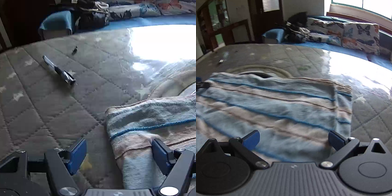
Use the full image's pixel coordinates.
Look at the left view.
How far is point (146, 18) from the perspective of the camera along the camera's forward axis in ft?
4.37

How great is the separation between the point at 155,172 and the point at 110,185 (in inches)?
1.81

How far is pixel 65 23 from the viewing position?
115.8 cm

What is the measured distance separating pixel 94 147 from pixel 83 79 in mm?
128

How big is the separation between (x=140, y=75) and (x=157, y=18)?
4.300ft

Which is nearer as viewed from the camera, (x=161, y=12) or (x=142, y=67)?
(x=142, y=67)

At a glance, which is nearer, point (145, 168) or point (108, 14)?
point (145, 168)

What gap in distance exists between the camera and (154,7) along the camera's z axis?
4.535 feet

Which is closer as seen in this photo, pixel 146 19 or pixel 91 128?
pixel 91 128

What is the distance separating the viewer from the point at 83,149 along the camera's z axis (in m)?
0.13

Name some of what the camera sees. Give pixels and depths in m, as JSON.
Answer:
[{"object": "glossy table cover", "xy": [175, 46], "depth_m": 0.299}]

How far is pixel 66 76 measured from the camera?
27.6 cm

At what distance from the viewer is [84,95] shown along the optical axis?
9.70 inches

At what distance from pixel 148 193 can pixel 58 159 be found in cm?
5.3

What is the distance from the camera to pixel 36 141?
0.20 meters

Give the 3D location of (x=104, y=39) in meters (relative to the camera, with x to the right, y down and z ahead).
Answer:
(0.013, -0.132, 0.375)

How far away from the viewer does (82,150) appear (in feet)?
0.43

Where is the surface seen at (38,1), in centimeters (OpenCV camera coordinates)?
(-80.5, -124.0, 190.3)
